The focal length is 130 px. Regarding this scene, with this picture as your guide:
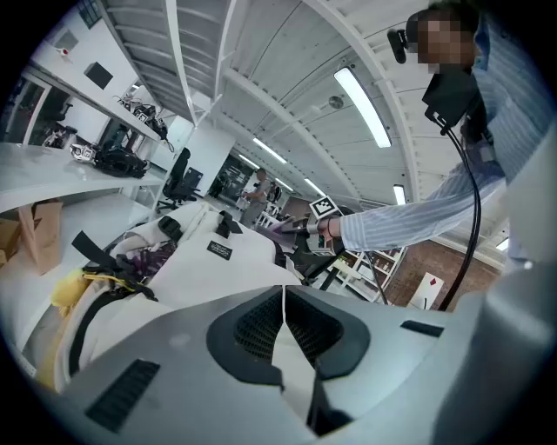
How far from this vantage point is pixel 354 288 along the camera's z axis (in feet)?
11.184

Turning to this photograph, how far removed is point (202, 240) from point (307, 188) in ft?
17.024

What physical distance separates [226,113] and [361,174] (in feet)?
14.038

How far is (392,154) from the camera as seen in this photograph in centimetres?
179.4

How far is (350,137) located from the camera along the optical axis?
210.5cm

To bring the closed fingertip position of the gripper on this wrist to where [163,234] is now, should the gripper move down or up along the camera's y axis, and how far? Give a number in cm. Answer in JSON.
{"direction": "up", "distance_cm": 3.2}

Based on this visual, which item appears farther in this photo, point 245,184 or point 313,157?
point 245,184

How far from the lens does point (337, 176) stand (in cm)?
343.4

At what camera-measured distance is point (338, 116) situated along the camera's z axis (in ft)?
5.823

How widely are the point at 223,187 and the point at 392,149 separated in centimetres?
505.6

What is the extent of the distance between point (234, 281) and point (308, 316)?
5.90 inches

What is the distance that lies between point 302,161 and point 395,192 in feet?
9.358

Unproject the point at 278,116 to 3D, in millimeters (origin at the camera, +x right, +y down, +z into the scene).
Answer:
(-51, -2160, 2275)

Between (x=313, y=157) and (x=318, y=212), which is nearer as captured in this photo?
(x=318, y=212)

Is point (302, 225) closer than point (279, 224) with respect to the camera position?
Yes

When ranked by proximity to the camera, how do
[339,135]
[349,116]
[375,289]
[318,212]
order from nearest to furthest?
[318,212] → [349,116] → [339,135] → [375,289]

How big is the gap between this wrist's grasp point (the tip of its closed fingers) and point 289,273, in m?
0.199

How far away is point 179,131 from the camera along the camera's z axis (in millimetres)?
3439

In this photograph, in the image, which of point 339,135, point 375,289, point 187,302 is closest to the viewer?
point 187,302

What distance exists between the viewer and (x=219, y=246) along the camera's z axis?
0.746 ft

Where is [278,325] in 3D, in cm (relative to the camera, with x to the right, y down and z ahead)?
(-0.3, 8.7, 9.4)

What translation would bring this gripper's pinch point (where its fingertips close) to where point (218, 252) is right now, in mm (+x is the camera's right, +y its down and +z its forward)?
(-118, 0, 105)

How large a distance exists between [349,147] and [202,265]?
3140mm

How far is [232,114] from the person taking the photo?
312.8 centimetres

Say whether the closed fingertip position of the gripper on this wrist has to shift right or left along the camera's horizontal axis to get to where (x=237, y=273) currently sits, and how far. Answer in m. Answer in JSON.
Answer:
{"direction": "left", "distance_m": 0.082}

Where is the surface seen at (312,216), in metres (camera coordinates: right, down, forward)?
(0.090, -0.015, 0.368)

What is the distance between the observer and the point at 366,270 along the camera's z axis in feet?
10.621
